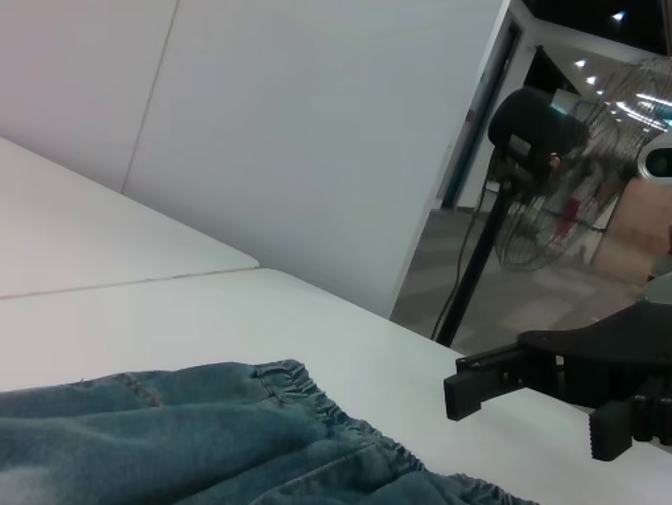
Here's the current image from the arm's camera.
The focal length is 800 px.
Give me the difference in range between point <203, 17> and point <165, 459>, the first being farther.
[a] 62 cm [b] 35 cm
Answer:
a
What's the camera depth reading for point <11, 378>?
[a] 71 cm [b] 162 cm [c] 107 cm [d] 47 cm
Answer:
d
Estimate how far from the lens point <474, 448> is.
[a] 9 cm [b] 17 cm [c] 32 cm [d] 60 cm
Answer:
d
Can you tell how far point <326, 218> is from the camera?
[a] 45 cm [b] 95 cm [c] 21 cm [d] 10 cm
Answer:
b
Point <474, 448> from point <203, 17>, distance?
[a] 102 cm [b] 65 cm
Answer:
b
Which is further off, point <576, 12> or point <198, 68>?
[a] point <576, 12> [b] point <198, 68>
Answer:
a
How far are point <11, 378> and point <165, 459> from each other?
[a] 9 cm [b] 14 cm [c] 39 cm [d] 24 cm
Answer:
b
